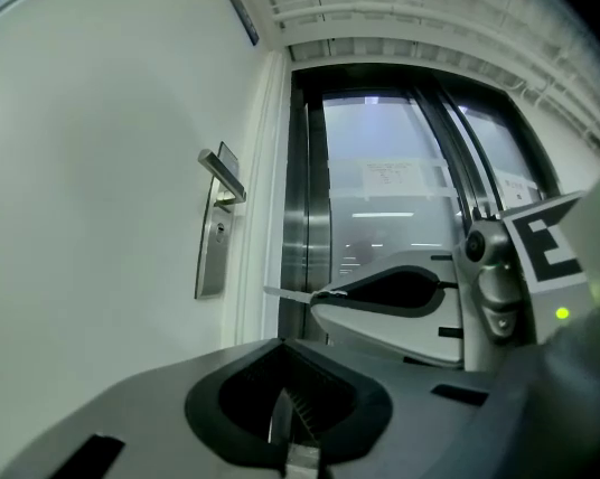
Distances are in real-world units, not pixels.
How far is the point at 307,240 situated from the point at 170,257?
1.957ft

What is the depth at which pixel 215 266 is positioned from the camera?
0.947 ft

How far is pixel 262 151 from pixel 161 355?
0.517 metres

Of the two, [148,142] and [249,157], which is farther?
[249,157]

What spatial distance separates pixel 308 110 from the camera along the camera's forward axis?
98.1 cm

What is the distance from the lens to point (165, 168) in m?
0.191

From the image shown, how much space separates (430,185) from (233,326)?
3.224 ft

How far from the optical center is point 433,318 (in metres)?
0.076

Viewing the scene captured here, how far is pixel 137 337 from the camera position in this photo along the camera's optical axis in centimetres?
12.9

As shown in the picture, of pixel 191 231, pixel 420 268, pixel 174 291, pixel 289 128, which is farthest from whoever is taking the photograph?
pixel 289 128

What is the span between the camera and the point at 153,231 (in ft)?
0.580

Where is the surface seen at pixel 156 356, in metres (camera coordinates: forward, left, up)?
(0.147, 0.191, -0.155)

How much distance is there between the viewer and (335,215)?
770 mm

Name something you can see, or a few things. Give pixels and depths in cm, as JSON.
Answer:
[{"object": "small keyhole", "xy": [218, 232], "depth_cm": 30.1}]

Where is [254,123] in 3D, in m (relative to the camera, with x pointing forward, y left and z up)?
(0.444, 0.126, 0.348)

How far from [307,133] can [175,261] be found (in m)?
0.959

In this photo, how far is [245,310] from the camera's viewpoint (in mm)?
339

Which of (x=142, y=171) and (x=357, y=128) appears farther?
(x=357, y=128)
